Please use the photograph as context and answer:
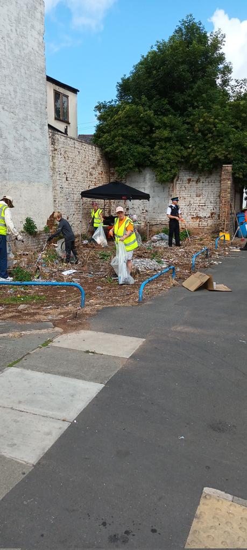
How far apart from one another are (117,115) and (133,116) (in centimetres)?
78

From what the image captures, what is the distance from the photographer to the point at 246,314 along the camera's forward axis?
6504 millimetres

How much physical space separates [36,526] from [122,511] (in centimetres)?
53

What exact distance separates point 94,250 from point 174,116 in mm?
8294

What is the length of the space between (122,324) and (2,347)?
1825mm

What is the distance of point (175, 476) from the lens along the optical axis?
8.91ft

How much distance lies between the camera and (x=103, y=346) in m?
4.98

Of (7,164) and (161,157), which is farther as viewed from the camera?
(161,157)

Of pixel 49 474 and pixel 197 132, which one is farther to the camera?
pixel 197 132

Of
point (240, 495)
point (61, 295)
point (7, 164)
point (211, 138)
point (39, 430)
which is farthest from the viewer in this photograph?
point (211, 138)

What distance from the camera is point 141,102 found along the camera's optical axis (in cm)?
1753

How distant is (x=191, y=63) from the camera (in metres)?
17.7

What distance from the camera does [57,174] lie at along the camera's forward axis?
1392cm

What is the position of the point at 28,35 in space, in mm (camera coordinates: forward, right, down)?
(11664, -2907, -7316)

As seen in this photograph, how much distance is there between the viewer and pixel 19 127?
38.1ft

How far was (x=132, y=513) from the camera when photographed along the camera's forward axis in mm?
2396

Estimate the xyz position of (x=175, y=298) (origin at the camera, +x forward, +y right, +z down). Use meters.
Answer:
(7.49, 1.01, 0.47)

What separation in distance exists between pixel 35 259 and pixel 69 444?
8.64 metres

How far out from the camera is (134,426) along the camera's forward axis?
3.29 meters

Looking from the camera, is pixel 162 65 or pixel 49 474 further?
pixel 162 65

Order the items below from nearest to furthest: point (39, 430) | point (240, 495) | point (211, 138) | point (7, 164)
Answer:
point (240, 495), point (39, 430), point (7, 164), point (211, 138)

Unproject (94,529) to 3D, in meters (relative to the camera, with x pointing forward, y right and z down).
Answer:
(2.29, -0.17, 1.53)

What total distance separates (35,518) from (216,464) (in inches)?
52.3
